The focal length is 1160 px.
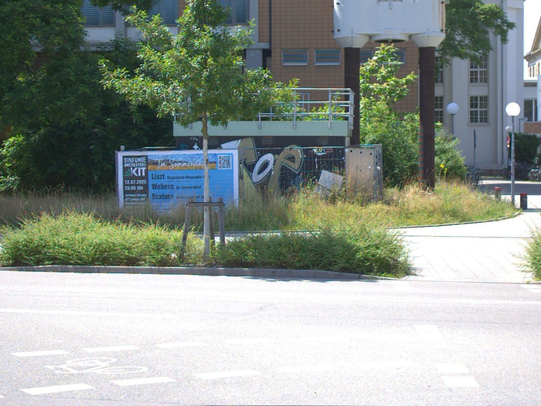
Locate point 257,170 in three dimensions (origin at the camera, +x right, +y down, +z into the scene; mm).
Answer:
(-351, -885, 31174)

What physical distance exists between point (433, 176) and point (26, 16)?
13.7m

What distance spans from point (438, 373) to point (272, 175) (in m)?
21.7

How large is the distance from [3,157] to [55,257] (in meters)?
22.3

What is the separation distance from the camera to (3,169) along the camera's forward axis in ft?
145

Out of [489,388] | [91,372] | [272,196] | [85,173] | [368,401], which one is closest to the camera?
[368,401]

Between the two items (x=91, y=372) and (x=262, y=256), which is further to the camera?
(x=262, y=256)

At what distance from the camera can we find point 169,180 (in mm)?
30789

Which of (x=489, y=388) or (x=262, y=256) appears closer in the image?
(x=489, y=388)

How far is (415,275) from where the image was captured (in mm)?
19780

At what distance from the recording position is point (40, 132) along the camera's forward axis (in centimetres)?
3905

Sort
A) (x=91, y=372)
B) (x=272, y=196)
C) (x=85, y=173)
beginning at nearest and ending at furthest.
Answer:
1. (x=91, y=372)
2. (x=272, y=196)
3. (x=85, y=173)

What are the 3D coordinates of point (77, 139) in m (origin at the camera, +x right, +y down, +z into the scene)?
(-6.64, -2.16, 39.84)

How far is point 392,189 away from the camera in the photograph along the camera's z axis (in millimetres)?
33596

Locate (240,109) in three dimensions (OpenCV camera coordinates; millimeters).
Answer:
(-535, -1677, 20883)

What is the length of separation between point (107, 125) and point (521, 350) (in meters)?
30.4

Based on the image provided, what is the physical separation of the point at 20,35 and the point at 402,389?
992 inches

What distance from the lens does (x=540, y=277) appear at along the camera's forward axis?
19.5 metres

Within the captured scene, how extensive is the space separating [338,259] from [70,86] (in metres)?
15.4

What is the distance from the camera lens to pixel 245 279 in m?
19.5

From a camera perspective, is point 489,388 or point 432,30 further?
point 432,30

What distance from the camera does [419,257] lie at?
22400 mm

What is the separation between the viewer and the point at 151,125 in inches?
1544
